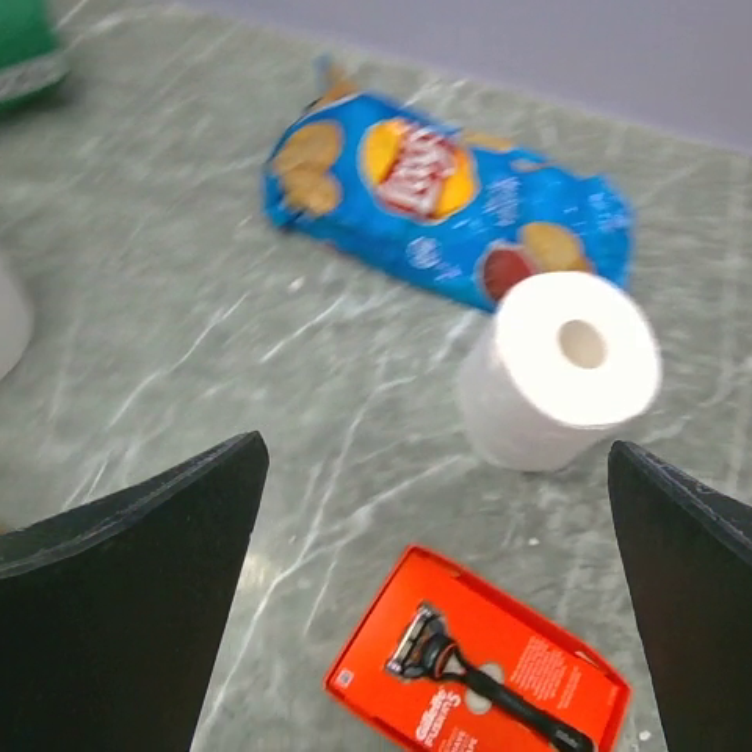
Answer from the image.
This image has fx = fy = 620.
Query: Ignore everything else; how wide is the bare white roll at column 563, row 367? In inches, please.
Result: 5.7
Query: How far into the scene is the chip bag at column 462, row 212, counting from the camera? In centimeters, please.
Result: 48.9
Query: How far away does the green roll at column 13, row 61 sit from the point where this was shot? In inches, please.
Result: 16.1
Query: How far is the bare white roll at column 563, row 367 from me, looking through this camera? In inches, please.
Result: 14.8
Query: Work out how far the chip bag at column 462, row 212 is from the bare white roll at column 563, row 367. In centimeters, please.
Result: 18.0
